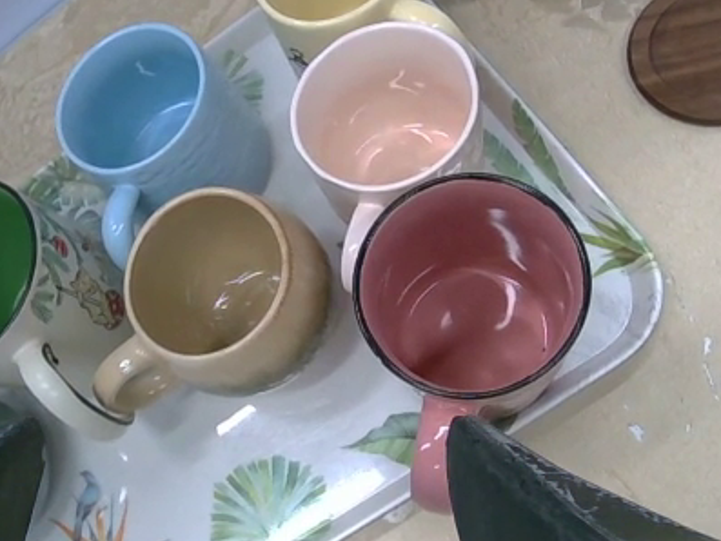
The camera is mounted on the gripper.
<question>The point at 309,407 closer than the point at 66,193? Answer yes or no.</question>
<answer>yes</answer>
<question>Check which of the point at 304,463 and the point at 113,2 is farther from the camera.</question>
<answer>point at 113,2</answer>
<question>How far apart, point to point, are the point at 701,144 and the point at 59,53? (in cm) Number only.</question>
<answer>43.4</answer>
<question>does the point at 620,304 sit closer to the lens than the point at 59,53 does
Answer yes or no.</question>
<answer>yes</answer>
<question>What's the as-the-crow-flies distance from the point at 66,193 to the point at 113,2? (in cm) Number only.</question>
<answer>15.6</answer>
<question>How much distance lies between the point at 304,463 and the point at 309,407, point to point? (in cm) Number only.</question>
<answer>3.1</answer>
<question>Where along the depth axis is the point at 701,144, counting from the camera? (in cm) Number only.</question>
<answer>39.3</answer>
